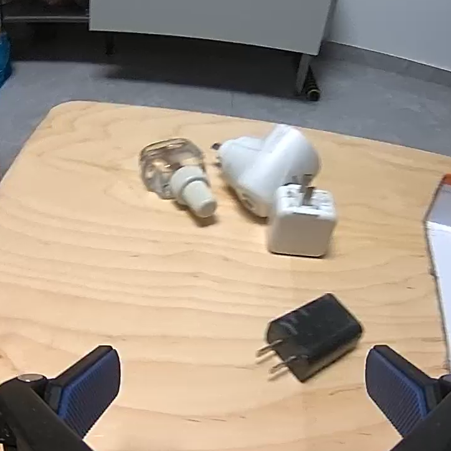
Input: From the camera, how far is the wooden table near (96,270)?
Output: about 0.270 m
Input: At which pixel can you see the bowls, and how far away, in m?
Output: not found
